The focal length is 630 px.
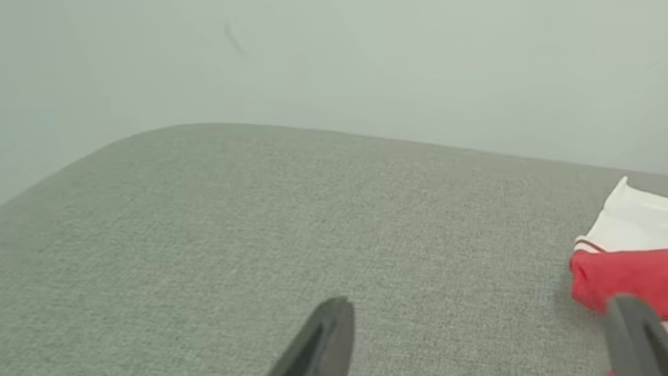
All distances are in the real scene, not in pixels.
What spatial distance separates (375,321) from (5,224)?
0.782 ft

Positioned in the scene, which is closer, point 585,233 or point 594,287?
point 594,287

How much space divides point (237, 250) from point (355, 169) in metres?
0.120

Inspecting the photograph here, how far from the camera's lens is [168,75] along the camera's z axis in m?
0.727

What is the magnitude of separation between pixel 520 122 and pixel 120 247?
41.3cm

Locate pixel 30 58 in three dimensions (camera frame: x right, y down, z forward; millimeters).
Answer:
(-315, -132, 771)

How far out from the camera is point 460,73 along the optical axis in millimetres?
629

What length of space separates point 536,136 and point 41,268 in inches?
17.95

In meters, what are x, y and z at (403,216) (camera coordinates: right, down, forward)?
(0.040, 0.016, 0.363)

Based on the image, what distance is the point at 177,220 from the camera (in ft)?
1.244

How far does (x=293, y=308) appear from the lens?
289 mm

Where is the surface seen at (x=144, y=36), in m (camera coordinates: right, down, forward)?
(-0.186, -0.149, 0.720)

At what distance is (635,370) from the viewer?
0.084m

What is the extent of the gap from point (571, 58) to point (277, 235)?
380 mm

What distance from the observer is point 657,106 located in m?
0.579

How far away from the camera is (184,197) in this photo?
0.405 m

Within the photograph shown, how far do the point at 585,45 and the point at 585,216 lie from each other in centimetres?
28.7

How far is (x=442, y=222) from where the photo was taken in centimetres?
35.2

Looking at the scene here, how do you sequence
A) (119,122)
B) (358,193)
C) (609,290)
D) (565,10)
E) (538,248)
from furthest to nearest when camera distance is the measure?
(119,122), (565,10), (358,193), (538,248), (609,290)

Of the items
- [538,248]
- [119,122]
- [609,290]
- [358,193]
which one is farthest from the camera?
[119,122]

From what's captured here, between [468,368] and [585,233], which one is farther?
[585,233]

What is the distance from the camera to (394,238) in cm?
34.0
